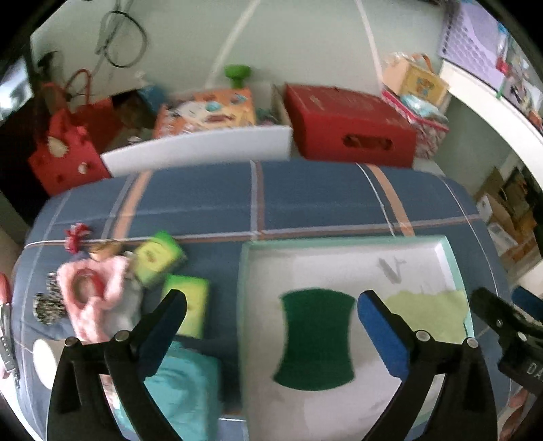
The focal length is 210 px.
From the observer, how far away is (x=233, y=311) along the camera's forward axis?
0.211m

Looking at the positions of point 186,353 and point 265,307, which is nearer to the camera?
point 186,353

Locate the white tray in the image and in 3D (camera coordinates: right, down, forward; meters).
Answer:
(339, 242), at (0.083, 0.011, 0.241)

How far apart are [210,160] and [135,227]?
196 mm

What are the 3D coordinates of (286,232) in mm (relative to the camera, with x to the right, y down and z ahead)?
(20, 0, 269)

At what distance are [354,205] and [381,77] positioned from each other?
1.925 feet

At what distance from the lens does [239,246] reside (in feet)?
0.840

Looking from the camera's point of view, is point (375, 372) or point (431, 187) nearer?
point (375, 372)

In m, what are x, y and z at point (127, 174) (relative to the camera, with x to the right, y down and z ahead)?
(-0.288, -0.117, 0.336)

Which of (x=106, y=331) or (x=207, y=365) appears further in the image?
(x=106, y=331)

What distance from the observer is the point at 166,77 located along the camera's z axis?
44.5 centimetres

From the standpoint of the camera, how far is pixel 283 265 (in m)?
0.238

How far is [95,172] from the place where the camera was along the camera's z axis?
13.93 inches

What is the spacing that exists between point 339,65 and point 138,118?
63.7 cm

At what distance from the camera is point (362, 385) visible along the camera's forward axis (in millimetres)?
162

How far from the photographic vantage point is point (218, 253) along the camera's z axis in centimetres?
24.9

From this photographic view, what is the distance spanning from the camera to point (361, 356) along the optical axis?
181mm

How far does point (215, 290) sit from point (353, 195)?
250 millimetres
